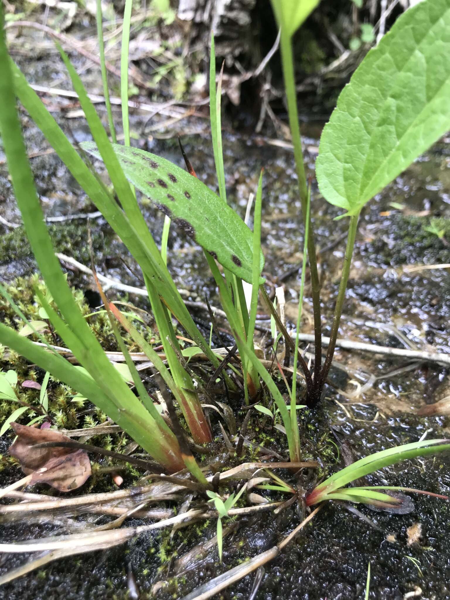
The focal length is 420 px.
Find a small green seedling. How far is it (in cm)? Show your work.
Position in the image: (223, 511)
Opposite edges: (220, 561), (245, 483)
Size in the image = sqrt((245 - 220)^2 + (561 - 483)^2) = 82 px
Physical size: about 2.3 cm
Distance = focal length * physical size / size in the image = 420 * 2.3 / 82 = 11.8 cm
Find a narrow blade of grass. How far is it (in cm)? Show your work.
Position in the image: (110, 210)
Opposite edges: (9, 64), (233, 388)
Size in the image = sqrt((233 - 9)^2 + (388 - 64)^2) = 394 px
Physical size: about 10.4 cm
Distance = focal length * physical size / size in the image = 420 * 10.4 / 394 = 11.1 cm
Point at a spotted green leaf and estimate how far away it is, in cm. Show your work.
Position in the image: (190, 206)
Opposite edges: (88, 141), (262, 280)
Size in the image = sqrt((262 - 88)^2 + (280 - 141)^2) = 223 px
Physical size: about 6.2 cm
Distance = focal length * physical size / size in the image = 420 * 6.2 / 223 = 11.7 cm
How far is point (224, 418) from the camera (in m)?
0.15
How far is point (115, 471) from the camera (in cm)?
14.1
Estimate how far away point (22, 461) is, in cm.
13.7
